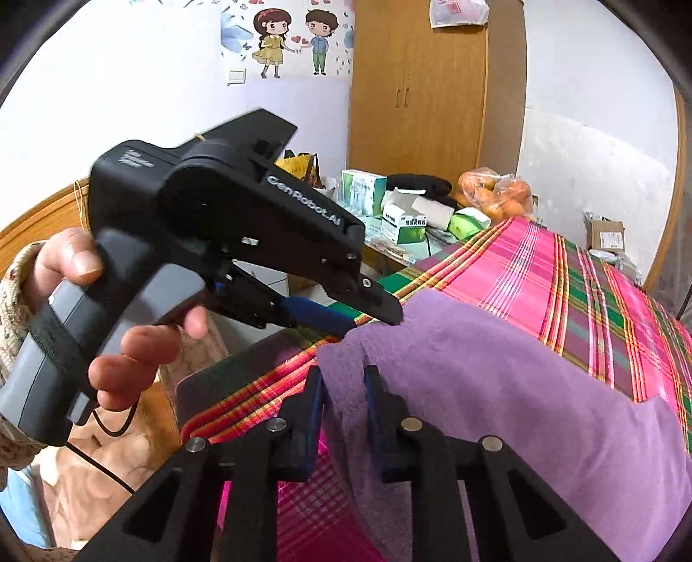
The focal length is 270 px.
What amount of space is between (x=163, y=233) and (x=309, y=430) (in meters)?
0.091

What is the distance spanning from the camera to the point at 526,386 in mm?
135

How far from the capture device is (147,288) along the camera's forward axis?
0.289 ft

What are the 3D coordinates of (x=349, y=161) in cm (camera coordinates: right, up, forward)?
(3.8, 83.8, 140.6)

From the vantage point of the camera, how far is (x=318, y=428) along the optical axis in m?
0.084

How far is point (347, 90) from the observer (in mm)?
1160

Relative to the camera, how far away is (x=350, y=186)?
792mm

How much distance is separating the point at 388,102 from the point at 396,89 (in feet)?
0.280

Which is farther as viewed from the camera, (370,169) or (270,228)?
(370,169)

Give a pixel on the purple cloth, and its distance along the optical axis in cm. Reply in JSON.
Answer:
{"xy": [498, 389], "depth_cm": 13.6}

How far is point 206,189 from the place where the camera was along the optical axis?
0.081 m

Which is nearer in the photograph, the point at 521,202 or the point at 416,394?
the point at 416,394

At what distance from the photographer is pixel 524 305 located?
0.794 feet

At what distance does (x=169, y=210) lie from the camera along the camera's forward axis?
8.2cm

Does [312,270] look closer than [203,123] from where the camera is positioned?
Yes

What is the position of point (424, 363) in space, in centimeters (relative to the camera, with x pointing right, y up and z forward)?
(4.8, -3.5, 14.9)

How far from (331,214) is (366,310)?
6.5 cm

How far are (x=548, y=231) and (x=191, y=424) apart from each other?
0.750 metres
